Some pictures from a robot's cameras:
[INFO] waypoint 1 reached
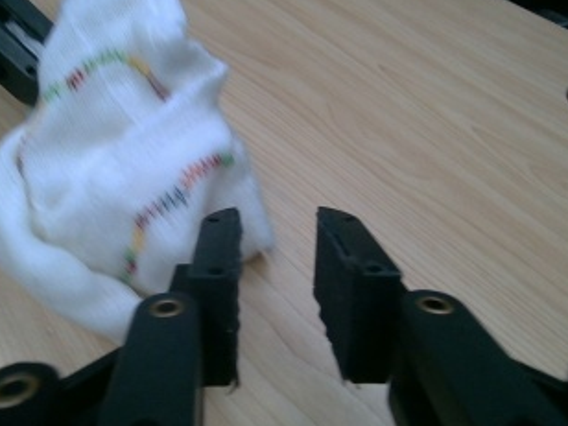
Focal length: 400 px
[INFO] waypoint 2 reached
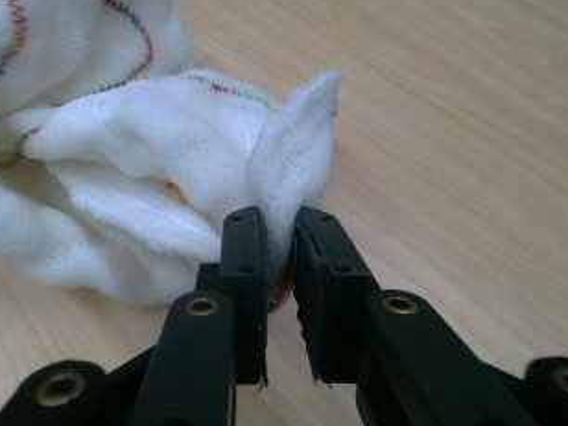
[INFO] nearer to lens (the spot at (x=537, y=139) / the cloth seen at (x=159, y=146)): The cloth seen at (x=159, y=146)
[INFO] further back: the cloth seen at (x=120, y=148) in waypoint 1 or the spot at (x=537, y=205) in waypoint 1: The spot at (x=537, y=205) in waypoint 1
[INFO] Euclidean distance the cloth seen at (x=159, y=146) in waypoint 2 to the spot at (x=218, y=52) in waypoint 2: 4.4 in
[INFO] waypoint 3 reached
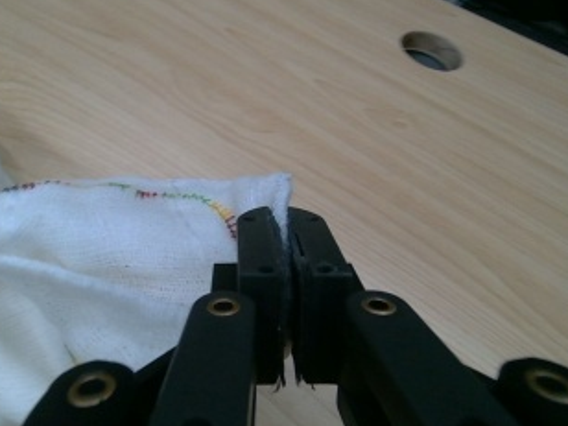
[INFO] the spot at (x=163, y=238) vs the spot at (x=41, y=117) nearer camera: The spot at (x=163, y=238)
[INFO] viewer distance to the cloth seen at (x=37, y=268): 5.5 in
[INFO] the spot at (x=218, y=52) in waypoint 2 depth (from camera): 8.1 in
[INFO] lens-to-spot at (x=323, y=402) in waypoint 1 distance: 6.1 in
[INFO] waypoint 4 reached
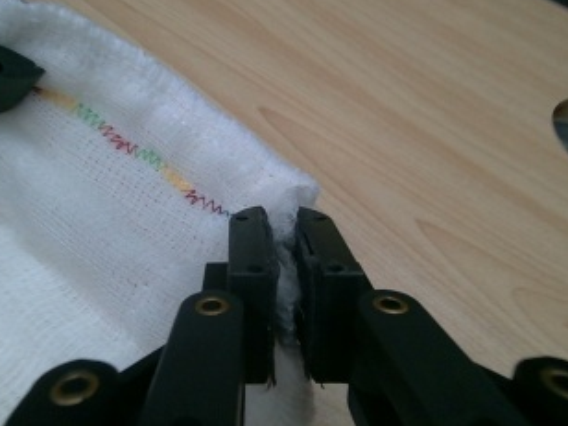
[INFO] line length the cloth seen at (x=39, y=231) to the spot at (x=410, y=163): 5.3 in
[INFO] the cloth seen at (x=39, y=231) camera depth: 3.7 in
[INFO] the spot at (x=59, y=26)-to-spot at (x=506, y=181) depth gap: 3.1 in
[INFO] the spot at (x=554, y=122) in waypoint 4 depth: 8.0 in
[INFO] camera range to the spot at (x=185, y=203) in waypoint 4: 3.8 in
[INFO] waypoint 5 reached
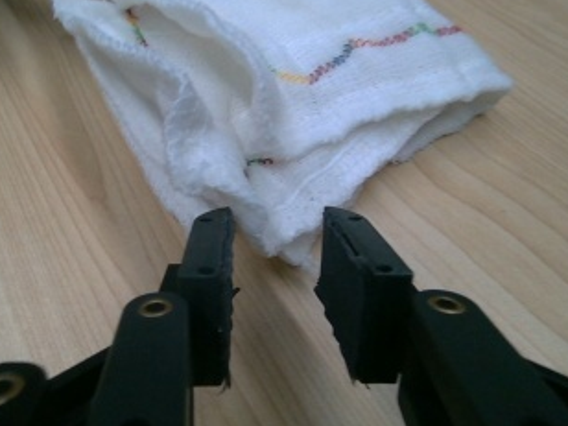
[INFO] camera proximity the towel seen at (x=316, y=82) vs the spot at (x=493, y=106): The towel seen at (x=316, y=82)
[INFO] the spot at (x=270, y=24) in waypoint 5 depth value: 5.8 in
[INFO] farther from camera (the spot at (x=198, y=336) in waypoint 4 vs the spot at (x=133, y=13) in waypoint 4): The spot at (x=133, y=13) in waypoint 4
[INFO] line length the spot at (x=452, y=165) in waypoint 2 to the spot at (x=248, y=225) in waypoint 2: 5.2 in
